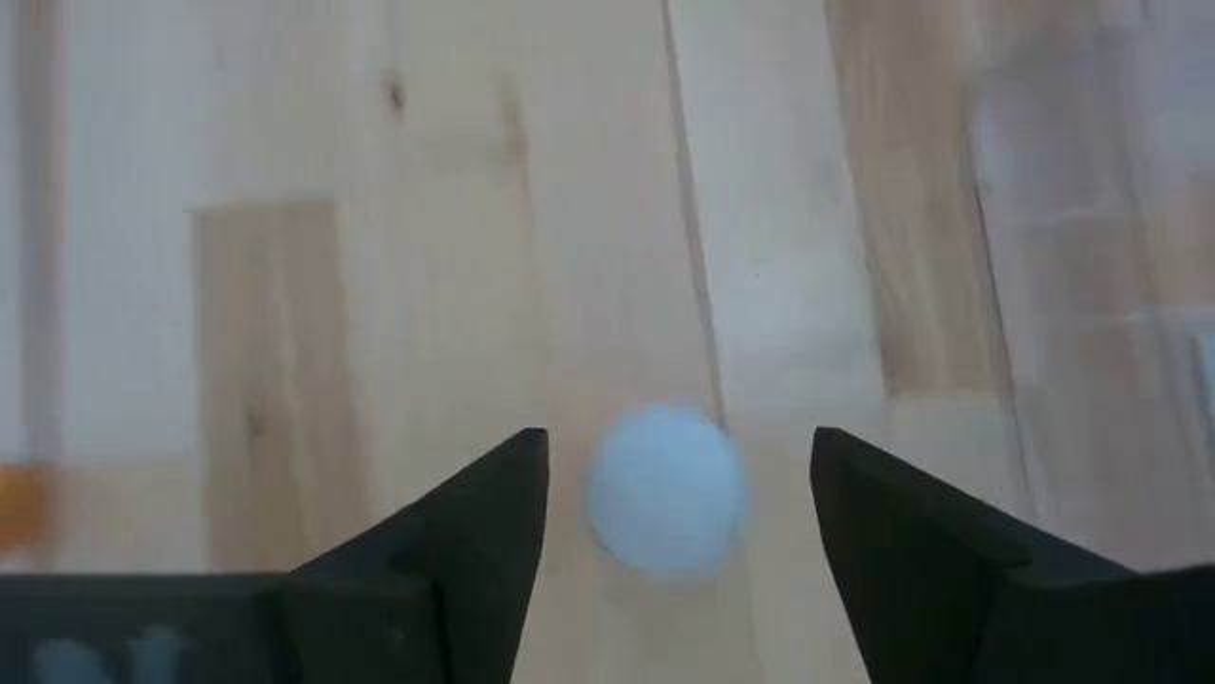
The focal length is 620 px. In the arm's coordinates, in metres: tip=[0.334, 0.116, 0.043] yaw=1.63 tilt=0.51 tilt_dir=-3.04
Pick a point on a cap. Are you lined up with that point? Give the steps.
Cap: pixel (665, 487)
Going straight down, the gripper lands at: (670, 450)
Gap right in the image ≈ -0.001 m
Gap up in the image ≈ -0.006 m
Image right, in the arm's axes = (cos(yaw), sin(yaw)) = (cos(1.63), sin(1.63)) = (-0.059, 0.998)
Image up, in the arm's axes = (-sin(yaw), cos(yaw)) = (-0.998, -0.059)
Move = gap right × image right + gap up × image up = -0.001 × (-0.059, 0.998) + (-0.006) × (-0.998, -0.059) = (0.006, -0.001) m
Target = tip + move = (0.334, 0.116) + (0.006, -0.001) = (0.340, 0.115) m
Length of the move = √(0.006² + (-0.001)²) = 0.006 m
Lined up (within 0.02 m)? 0.006 < 0.02, so yes
